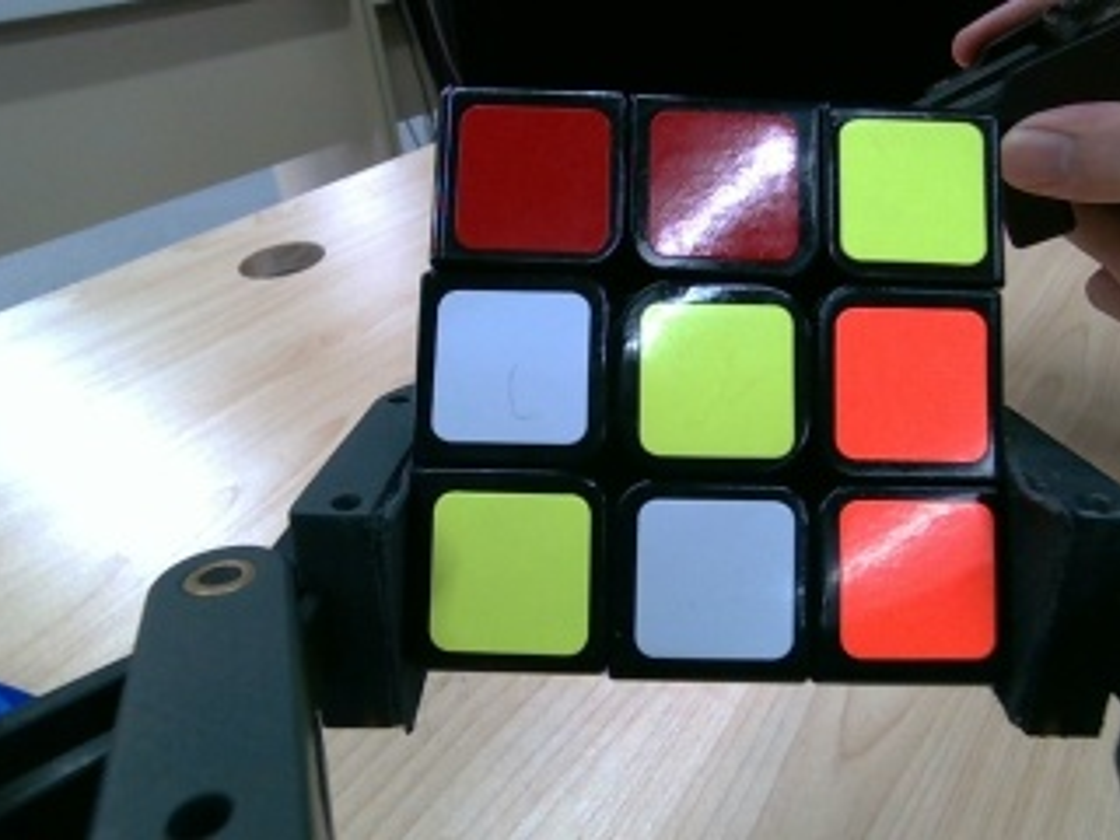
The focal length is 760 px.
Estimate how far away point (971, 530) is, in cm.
8.1
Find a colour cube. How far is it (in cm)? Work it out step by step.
Position in the image: (708, 477)
Opposite edges: (417, 378), (997, 397)
Size in the image = sqrt((997 - 417)^2 + (397 - 378)^2) = 580 px
Physical size: about 6.2 cm
Distance = focal length * physical size / size in the image = 760 * 6.2 / 580 = 8.1 cm
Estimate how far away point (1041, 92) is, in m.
0.195
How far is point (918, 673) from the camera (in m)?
0.079
